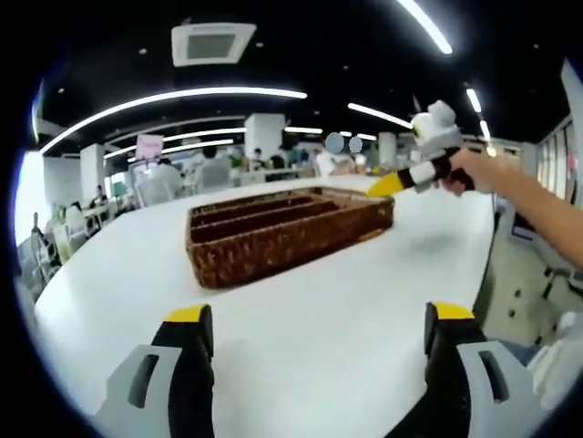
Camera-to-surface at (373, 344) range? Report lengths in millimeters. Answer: 114 millimetres
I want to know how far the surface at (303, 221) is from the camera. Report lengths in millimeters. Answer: 235 millimetres
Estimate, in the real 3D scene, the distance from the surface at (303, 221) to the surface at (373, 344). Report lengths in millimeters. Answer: 160 millimetres
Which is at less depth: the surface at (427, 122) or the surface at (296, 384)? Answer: the surface at (296, 384)
